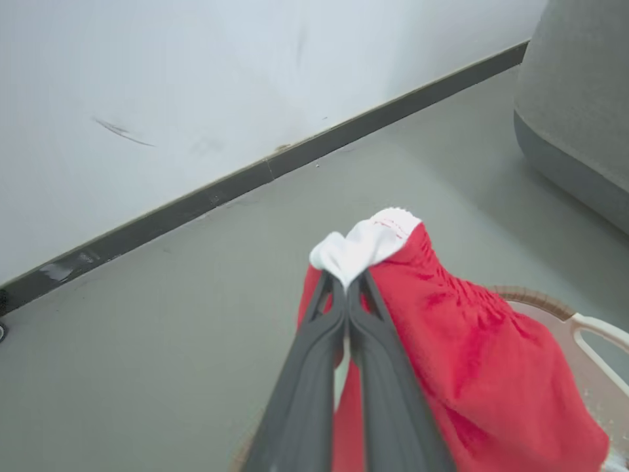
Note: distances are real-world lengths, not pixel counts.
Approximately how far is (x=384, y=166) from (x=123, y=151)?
40.9 cm

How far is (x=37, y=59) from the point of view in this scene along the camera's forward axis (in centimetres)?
36.4

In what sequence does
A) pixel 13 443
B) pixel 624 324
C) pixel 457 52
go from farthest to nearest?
1. pixel 457 52
2. pixel 13 443
3. pixel 624 324

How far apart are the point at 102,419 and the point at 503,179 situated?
683 mm

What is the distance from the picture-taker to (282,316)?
441 millimetres

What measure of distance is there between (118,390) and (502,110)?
817 millimetres

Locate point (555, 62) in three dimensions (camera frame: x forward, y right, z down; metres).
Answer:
(0.336, 0.280, -0.203)

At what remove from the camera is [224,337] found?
1.440 feet

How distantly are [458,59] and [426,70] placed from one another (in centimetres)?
8.3

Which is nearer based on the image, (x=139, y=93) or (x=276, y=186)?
(x=139, y=93)

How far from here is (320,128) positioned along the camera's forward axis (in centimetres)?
58.0

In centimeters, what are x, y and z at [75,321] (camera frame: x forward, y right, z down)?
(49.8, -35.6, 12.9)

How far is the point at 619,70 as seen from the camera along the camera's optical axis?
27.7cm

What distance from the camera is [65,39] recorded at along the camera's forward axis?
1.187 ft

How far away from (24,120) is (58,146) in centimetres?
4.2

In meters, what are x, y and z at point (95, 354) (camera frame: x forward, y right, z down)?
(0.459, -0.303, 0.165)

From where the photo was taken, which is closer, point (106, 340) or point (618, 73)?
point (618, 73)

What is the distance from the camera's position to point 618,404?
0.653 ft

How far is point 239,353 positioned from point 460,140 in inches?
21.03

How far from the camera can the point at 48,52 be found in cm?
36.3

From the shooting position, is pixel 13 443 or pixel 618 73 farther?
pixel 13 443

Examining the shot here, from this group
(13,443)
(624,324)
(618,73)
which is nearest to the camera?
(618,73)

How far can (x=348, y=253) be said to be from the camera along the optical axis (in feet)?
0.32
